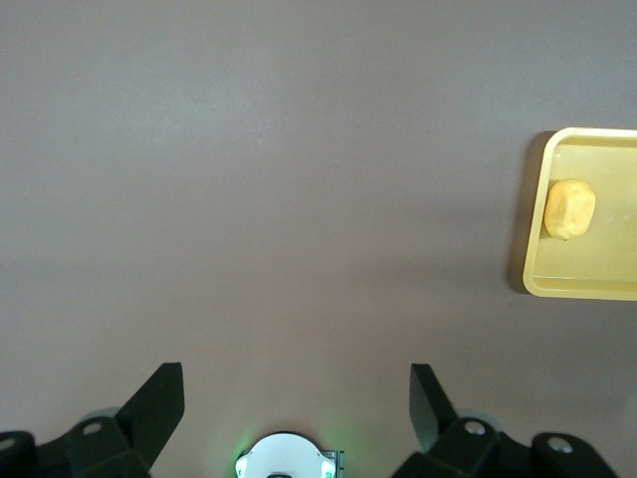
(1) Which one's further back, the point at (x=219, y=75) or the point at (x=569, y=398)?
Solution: the point at (x=569, y=398)
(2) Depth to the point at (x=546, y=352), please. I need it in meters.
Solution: approx. 0.644 m
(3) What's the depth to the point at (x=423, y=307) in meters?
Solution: approx. 0.637 m
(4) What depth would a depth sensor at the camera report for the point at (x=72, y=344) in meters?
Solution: approx. 0.678 m
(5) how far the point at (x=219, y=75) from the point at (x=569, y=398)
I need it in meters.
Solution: approx. 0.782 m
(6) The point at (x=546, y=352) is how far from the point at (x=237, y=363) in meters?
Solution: approx. 0.528 m
